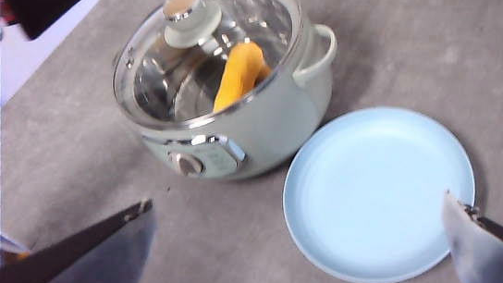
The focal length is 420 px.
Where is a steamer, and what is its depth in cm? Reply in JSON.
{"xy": [269, 122], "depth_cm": 43.8}
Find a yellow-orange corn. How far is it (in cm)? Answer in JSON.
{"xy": [239, 75], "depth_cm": 50.9}
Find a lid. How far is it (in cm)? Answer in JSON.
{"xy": [260, 12], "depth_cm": 53.5}
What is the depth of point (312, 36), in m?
0.451
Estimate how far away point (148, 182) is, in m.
0.575
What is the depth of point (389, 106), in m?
0.512
